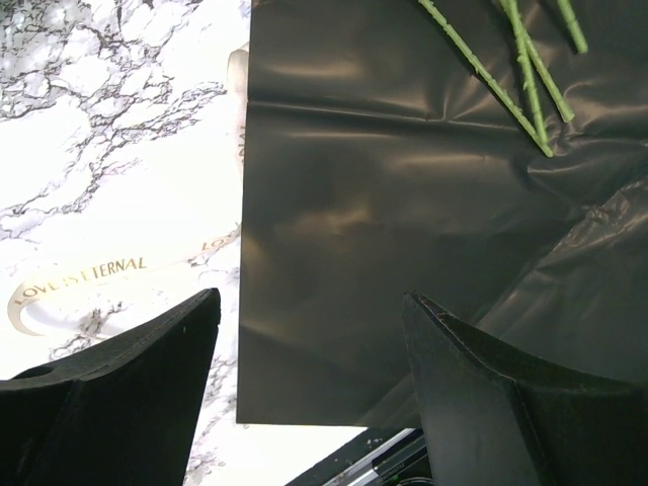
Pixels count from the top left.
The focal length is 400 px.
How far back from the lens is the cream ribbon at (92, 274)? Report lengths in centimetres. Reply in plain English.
31.2 centimetres or so.

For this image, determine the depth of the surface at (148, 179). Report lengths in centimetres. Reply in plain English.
29.5 centimetres, roughly.

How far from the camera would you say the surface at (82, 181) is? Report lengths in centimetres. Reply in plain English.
Somewhere near 29.4 centimetres.

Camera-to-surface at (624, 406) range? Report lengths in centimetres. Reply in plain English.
It's roughly 4.4 centimetres from the lens.

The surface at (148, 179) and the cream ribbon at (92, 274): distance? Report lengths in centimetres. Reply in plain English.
Around 9.1 centimetres, point to point.

